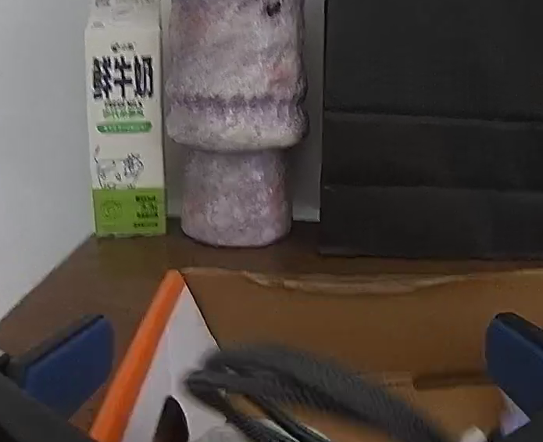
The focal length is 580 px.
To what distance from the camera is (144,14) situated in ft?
1.697

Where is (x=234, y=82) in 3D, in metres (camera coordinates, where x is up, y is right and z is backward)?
(0.116, -0.031, -0.481)

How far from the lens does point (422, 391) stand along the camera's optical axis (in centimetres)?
31.8

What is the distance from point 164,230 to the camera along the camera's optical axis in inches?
22.56

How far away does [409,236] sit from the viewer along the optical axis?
515 millimetres

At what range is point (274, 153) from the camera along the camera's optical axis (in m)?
0.529

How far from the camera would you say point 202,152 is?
20.66 inches

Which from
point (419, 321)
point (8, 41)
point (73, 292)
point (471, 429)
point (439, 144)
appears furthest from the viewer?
point (8, 41)

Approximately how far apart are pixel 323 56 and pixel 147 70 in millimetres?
165

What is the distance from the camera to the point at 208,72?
0.483 meters

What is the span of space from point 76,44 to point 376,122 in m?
0.352

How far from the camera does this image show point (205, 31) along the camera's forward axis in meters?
0.474

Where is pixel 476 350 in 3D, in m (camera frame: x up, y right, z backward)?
(-0.078, 0.119, -0.323)

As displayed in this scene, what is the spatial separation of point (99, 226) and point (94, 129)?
9.6 centimetres

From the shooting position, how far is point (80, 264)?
1.643 ft

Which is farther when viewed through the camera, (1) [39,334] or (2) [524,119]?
(2) [524,119]

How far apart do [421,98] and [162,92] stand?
9.39 inches

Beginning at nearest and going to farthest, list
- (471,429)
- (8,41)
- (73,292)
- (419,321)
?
(471,429), (419,321), (73,292), (8,41)

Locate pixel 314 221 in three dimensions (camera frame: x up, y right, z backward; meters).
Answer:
(0.000, 0.044, -0.604)

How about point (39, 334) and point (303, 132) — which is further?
point (303, 132)

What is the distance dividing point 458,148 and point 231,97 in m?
0.202

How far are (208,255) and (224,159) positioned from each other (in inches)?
3.47
